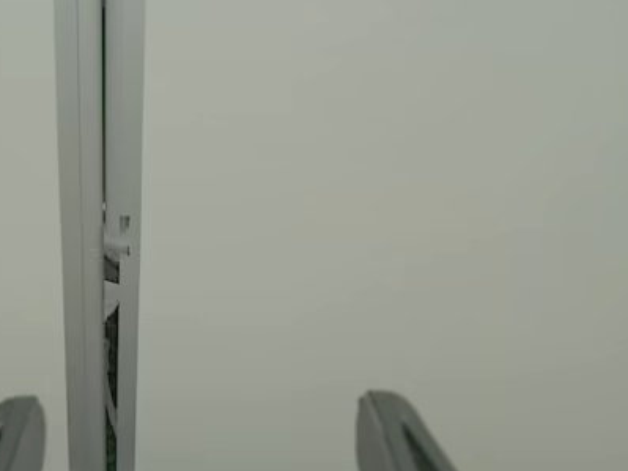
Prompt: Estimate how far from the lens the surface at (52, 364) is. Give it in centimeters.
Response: Somewhere near 68.6 centimeters.

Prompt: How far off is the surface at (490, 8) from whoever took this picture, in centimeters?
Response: The surface at (490, 8) sits about 64.8 centimeters away.

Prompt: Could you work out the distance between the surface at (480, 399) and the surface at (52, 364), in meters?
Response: It comes to 0.395 meters.

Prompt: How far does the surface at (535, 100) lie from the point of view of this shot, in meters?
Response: I'd say 0.669 meters.

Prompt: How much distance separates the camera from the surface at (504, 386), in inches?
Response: Its depth is about 28.9 inches.

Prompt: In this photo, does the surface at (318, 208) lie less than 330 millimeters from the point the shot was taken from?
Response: No.

